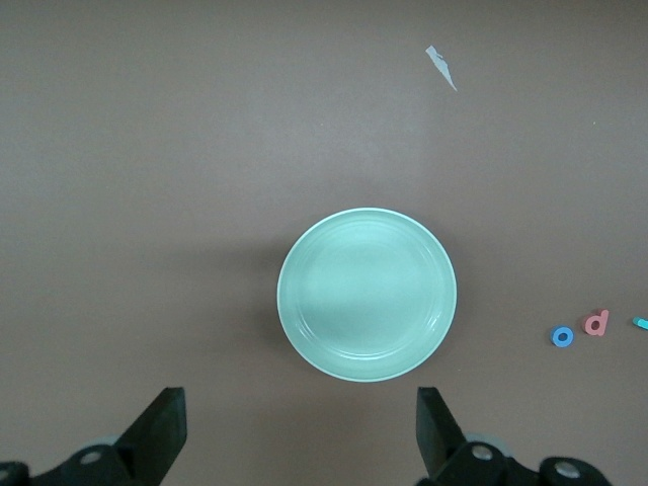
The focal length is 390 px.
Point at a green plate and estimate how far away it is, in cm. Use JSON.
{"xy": [368, 286], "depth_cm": 45.2}
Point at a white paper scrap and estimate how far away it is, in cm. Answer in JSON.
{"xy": [435, 56], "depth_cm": 42.4}
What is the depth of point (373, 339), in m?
0.460
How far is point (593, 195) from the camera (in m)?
0.445
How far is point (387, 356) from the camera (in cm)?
45.6
